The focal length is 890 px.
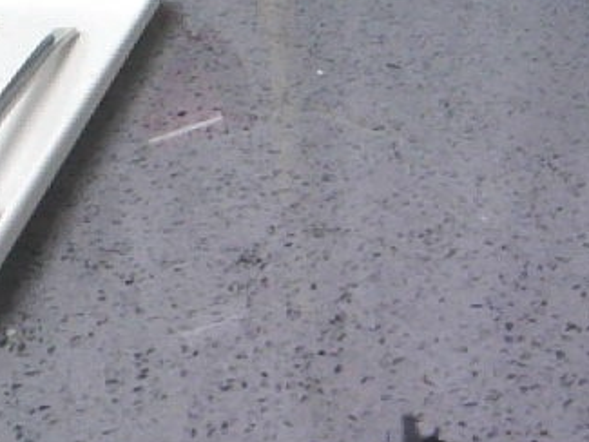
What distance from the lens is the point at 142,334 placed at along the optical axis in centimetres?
21.8

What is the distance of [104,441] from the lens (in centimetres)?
18.9

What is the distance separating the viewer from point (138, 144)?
11.86 inches

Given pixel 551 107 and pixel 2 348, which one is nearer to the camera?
pixel 2 348

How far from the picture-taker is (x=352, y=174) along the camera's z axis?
0.276 m

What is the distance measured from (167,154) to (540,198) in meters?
0.119

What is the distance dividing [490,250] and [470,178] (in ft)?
0.127

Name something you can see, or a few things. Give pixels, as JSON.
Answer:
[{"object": "tray", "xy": [89, 57]}]

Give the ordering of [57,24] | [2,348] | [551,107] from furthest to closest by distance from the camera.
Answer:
[57,24] > [551,107] > [2,348]

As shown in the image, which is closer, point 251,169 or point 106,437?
point 106,437

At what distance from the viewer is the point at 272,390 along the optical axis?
19.8cm

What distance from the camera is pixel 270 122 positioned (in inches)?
12.14

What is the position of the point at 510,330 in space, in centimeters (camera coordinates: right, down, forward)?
(5.1, 2.6, 20.8)

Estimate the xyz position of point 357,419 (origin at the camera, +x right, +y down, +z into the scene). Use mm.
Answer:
(13, 42, 188)

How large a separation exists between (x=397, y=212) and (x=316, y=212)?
0.077 feet

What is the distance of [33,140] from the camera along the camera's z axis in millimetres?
305

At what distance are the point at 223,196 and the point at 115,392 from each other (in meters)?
0.083

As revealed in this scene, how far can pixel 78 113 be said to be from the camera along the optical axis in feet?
0.955
